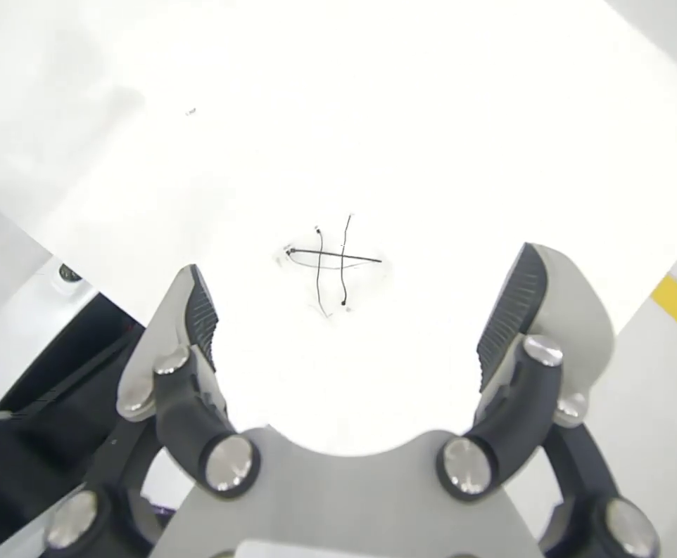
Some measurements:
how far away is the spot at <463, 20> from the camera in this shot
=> 29.8 cm
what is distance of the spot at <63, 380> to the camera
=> 67.6 cm
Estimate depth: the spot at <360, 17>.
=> 30.2 cm
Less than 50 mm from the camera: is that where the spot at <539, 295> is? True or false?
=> false
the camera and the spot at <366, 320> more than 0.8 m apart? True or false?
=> false
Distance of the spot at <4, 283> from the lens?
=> 101.1 cm
